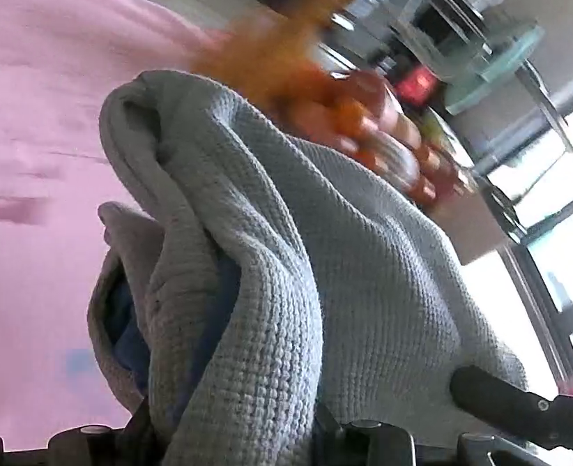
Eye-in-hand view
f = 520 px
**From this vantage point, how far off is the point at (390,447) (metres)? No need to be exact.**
The camera is 0.09 m from the point at (390,447).

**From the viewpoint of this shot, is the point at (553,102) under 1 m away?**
nope

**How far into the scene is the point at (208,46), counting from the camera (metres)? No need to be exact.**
That's 0.58 m.

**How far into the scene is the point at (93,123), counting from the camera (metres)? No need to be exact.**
Close to 0.37 m.

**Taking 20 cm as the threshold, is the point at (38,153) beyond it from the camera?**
yep

